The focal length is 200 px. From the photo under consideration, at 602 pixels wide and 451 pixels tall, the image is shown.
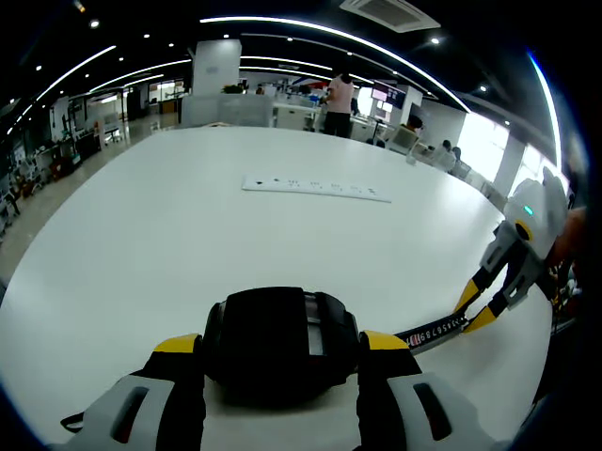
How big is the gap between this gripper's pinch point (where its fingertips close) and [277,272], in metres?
0.090

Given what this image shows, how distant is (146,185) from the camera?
0.976ft

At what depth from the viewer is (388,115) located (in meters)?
3.372

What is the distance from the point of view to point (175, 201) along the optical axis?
26.9cm

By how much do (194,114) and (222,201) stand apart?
80.1 cm

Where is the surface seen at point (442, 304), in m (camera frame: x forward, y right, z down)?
(0.192, 0.200, 0.086)

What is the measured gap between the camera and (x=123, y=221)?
21.9 cm

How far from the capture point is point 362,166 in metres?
0.536

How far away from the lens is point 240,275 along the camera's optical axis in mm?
191

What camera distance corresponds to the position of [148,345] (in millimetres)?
118

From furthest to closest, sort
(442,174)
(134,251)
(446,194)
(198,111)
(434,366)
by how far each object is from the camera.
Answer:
(442,174) → (198,111) → (446,194) → (134,251) → (434,366)

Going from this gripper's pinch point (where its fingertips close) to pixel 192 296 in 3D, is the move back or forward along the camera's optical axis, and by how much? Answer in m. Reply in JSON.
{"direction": "forward", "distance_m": 0.048}

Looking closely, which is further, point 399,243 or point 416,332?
point 399,243

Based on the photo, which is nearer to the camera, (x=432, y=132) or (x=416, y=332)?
(x=416, y=332)

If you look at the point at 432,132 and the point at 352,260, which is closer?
the point at 352,260

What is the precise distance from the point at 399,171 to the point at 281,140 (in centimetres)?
43.1

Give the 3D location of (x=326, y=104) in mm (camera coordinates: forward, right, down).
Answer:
(2602, 605, -2140)

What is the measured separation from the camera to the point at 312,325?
0.241 feet

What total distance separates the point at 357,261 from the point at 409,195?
0.345 metres

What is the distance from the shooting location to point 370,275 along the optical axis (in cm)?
21.6

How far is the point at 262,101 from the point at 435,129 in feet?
18.519

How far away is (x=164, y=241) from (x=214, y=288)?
0.321 feet

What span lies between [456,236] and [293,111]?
3.431 meters

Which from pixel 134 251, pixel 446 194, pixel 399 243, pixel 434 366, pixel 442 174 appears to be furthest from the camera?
pixel 442 174

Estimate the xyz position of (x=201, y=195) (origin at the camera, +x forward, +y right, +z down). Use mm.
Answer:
(290, -138, -69)

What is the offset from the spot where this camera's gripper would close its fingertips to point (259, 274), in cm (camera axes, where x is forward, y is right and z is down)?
(8.1, -3.3, -2.3)

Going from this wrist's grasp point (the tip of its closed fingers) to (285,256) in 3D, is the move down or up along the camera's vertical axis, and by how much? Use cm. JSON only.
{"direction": "up", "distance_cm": 4.0}
